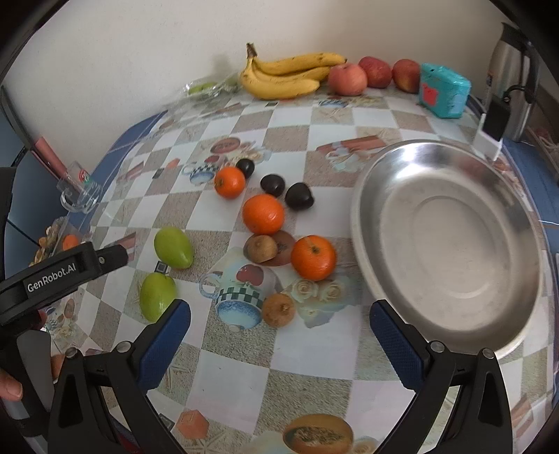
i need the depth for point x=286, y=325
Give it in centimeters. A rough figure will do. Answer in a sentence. Looking through the camera, point x=286, y=325 is about 17 cm away.
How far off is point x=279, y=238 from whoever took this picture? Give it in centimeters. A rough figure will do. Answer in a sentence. Point x=279, y=238 is at a depth of 21 cm.
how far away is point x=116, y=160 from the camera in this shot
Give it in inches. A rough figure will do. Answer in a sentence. The camera sees point x=116, y=160 at a depth of 18 in.
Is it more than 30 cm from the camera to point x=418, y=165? no
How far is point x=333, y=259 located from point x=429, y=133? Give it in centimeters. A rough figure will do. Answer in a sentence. A straight line from point x=333, y=259 to point x=429, y=133 would be 26 cm long.
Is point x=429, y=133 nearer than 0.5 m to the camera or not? yes
